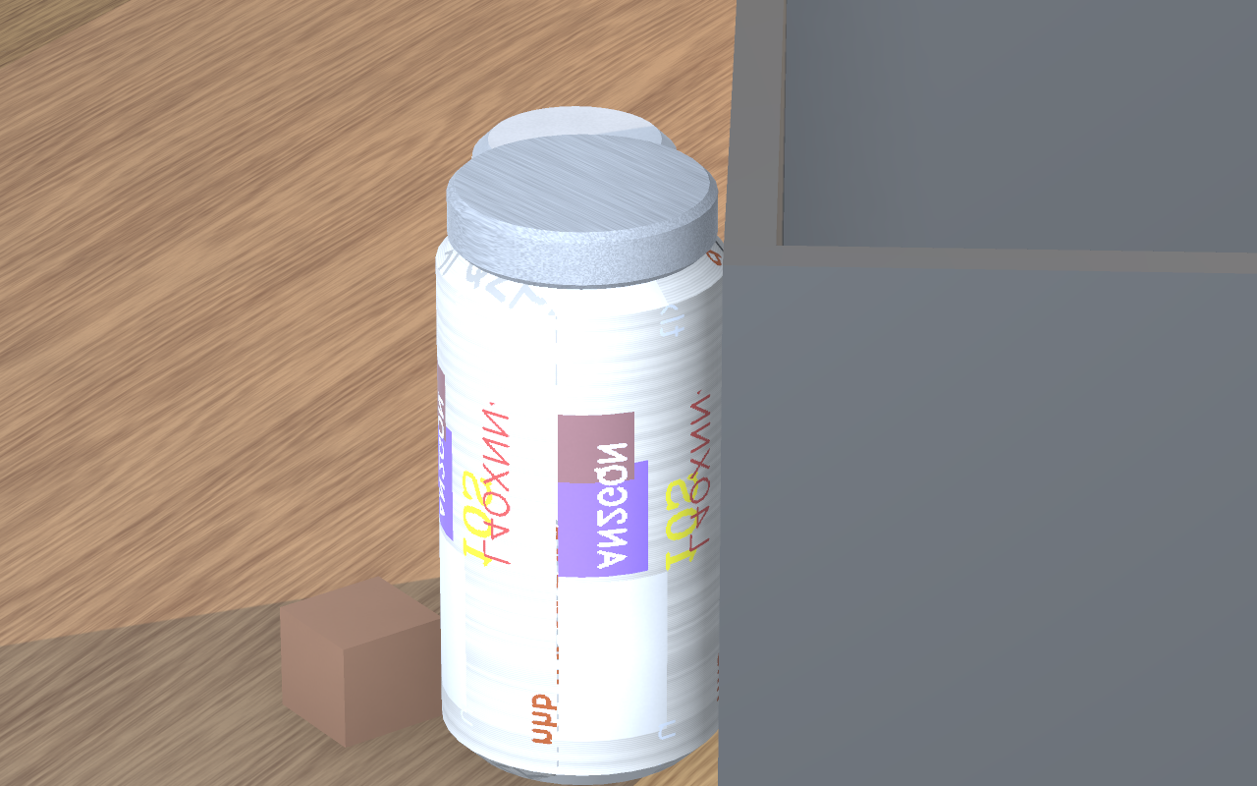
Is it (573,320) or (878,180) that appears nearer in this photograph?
(573,320)

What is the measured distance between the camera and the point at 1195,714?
120.7cm

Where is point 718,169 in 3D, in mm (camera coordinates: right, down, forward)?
(28, -71, 1791)

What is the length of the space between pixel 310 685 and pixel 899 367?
0.315m

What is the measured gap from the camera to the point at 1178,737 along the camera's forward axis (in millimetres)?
1210

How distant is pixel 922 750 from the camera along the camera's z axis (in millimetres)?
1213

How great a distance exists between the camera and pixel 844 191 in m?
1.472

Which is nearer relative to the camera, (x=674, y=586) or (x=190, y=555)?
(x=674, y=586)

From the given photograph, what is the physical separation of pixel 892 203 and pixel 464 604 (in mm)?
162

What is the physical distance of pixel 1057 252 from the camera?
117.4 cm

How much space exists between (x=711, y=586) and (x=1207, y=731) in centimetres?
23.1

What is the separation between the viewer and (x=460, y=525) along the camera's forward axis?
1.403 metres

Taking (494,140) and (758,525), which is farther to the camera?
(494,140)

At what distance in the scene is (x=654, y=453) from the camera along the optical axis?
4.534ft

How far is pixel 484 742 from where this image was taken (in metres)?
1.421

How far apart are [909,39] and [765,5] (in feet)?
0.509

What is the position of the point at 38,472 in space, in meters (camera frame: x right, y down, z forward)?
(-0.166, 0.022, 1.588)

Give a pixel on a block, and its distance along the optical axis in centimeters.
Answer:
(361, 661), 143.4 centimeters
